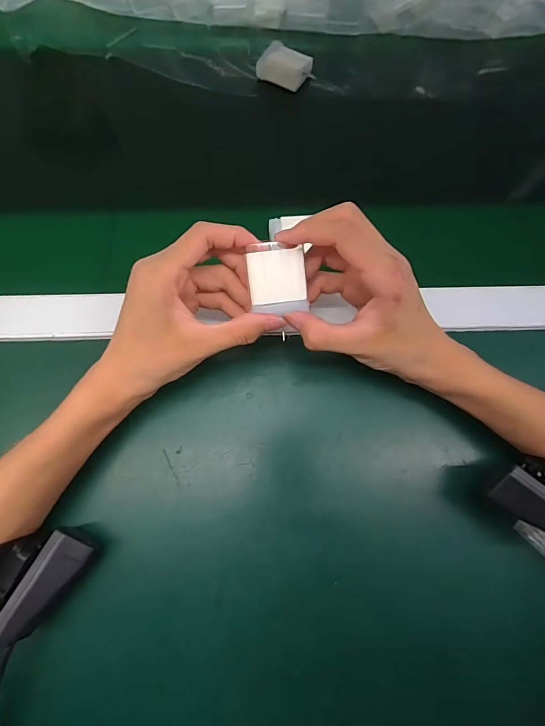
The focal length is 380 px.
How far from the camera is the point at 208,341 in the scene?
258mm

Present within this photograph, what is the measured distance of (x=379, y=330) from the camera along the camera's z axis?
26.2 cm

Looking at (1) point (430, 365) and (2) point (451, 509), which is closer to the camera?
(1) point (430, 365)

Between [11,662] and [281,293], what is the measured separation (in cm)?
31.5

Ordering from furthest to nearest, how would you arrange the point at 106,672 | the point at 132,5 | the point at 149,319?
1. the point at 132,5
2. the point at 106,672
3. the point at 149,319

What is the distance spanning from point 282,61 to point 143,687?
56.4 cm

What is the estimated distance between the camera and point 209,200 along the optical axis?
1028 millimetres

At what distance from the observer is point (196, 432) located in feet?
1.02

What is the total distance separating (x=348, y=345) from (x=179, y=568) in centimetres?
20.7

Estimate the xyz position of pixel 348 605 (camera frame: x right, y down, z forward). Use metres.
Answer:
(0.055, 0.178, 0.280)

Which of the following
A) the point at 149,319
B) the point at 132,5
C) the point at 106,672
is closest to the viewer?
the point at 149,319

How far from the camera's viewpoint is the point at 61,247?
65.5 centimetres

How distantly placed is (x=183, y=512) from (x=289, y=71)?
44.2 centimetres

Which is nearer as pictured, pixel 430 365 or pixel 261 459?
pixel 430 365

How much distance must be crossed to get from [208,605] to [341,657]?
10.0 cm

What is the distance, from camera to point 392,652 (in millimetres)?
272

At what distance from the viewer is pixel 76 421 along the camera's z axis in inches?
10.03

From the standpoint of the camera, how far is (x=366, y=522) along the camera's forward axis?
0.30 m

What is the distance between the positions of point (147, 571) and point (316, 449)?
157mm

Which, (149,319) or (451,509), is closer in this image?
(149,319)

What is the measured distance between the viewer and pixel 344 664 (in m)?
0.27

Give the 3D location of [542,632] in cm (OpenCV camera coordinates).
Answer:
(19.6, 19.5, 27.7)

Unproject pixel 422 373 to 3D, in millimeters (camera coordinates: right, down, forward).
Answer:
(107, 7, 274)
